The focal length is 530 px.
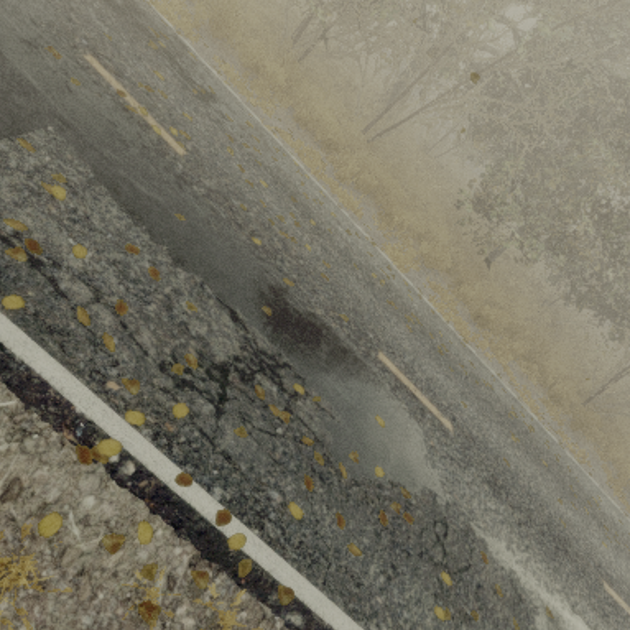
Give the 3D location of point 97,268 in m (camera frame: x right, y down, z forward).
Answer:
(-1.77, -0.36, 4.17)

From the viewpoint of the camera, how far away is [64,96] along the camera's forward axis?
5235 millimetres

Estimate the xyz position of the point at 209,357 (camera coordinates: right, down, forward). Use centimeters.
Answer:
(-93, 38, 452)

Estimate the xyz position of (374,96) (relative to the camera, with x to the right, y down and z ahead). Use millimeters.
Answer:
(2009, -7644, 19340)

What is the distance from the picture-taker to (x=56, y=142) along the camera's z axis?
4.72 meters

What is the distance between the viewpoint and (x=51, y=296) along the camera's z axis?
3.70 metres

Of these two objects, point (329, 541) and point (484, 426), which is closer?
point (329, 541)

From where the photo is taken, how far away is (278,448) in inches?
177

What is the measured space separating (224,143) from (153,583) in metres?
5.95

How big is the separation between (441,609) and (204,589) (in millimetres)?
2524

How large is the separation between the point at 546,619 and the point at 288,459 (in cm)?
399

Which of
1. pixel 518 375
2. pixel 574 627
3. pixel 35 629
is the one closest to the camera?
pixel 35 629

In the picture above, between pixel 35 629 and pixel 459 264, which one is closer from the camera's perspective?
pixel 35 629

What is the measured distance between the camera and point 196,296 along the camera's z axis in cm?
488

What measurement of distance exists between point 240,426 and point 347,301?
3.36 m

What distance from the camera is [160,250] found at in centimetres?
489

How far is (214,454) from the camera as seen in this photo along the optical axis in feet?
12.9

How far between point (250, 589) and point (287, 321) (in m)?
2.88

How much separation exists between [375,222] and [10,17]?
7541 millimetres

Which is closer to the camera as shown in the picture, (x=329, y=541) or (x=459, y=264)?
(x=329, y=541)

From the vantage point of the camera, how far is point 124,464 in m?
3.39

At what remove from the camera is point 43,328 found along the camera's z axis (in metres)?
3.50

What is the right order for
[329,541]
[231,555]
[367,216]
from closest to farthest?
1. [231,555]
2. [329,541]
3. [367,216]
